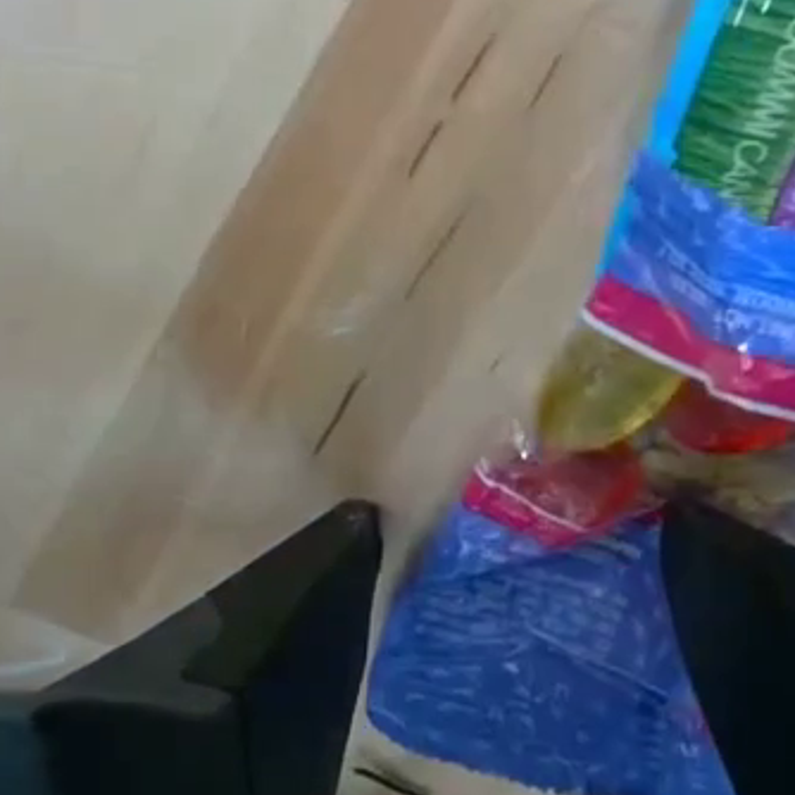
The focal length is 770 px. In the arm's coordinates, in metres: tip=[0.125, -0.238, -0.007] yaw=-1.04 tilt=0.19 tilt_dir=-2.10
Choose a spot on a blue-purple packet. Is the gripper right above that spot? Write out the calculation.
Blue-purple packet: pixel (520, 636)
Spot straight below the gripper: (520, 530)
Error right in the image: about -0.001 m
Error up in the image: about -0.017 m
Image right, in the arm's axes = (cos(yaw), sin(yaw)) = (cos(-1.04), sin(-1.04)) = (0.506, -0.862)
Image up, in the arm's axes = (-sin(yaw), cos(yaw)) = (0.862, 0.506)
Move = error right * image right + error up * image up = -0.001 * (0.506, -0.862) + (-0.017) * (0.862, 0.506) = (-0.015, -0.008) m
Target = tip + move = (0.125, -0.238) + (-0.015, -0.008) = (0.110, -0.246) m
Length of the move = sqrt((-0.015)^2 + (-0.008)^2) = 0.017 m
Lined up (within 0.02 m)? 0.017 < 0.02, so yes
